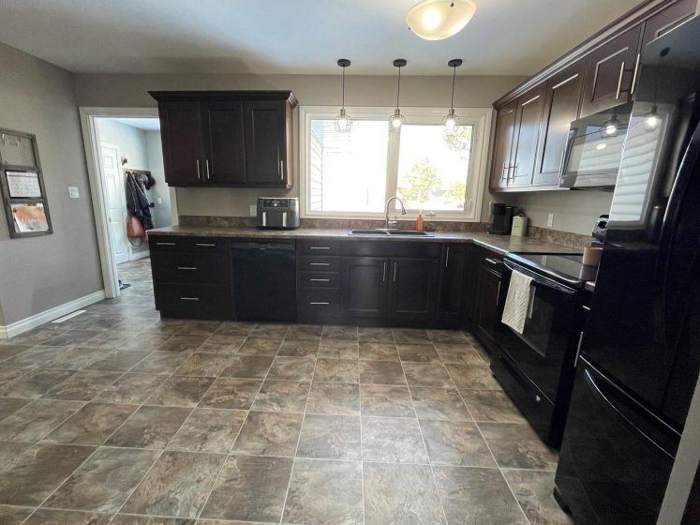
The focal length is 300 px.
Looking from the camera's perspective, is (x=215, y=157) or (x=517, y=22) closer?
(x=517, y=22)

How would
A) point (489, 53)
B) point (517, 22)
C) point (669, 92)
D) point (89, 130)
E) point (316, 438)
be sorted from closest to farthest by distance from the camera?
point (669, 92)
point (316, 438)
point (517, 22)
point (489, 53)
point (89, 130)

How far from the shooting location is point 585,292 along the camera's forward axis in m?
1.47

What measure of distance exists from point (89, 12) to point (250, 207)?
1926mm

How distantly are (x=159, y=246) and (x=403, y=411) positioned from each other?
2.73 m

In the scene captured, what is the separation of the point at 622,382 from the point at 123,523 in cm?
196

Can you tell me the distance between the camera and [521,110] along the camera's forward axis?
2752mm

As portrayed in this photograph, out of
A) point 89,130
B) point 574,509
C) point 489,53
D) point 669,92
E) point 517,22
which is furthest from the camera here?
point 89,130

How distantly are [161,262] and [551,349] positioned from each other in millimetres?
3323

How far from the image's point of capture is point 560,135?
7.31ft

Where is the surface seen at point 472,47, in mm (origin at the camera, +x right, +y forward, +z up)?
(1029, 2573, 1817)

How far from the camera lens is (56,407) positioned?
177 centimetres

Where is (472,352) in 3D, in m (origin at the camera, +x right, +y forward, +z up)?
(1.07, 2.67, -0.79)

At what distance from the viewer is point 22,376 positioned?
6.72 feet

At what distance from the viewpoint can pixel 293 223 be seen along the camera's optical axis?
3190 mm

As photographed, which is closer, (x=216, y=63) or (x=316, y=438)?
(x=316, y=438)

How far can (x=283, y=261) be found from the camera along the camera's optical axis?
2.97 m

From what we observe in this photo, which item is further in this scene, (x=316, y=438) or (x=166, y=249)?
(x=166, y=249)

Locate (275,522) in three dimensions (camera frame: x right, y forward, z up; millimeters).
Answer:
(-305, 1205, -1060)

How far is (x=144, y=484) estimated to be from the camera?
1.33 m

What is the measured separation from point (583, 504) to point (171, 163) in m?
3.89

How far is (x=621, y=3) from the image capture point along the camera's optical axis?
196 cm

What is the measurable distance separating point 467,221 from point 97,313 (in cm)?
425
